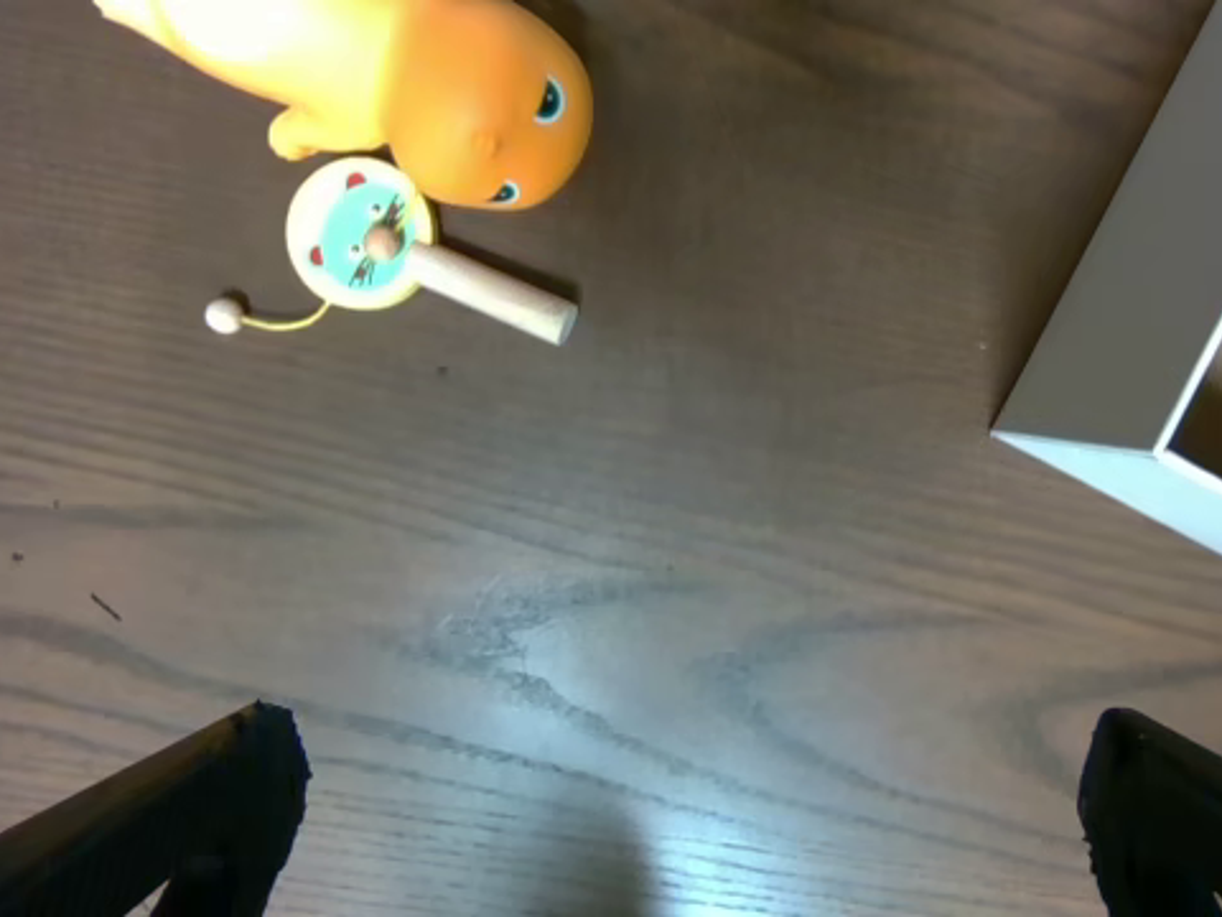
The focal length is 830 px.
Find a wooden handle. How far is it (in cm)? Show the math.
Pixel: (451, 276)
Opposite edges: (407, 256), (570, 327)
Apparent size = √((570 − 407)² + (327 − 256)²) = 178 px
Physical size ≈ 5.9 cm
Distance = focal length × physical size / apparent size = 830 × 5.9 / 178 = 27.5 cm
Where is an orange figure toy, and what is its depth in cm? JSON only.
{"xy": [446, 77], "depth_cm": 22.1}
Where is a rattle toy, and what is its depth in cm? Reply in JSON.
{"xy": [360, 230], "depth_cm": 27.6}
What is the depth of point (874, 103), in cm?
28.8
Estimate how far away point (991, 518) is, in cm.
30.3
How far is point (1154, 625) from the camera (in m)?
0.309
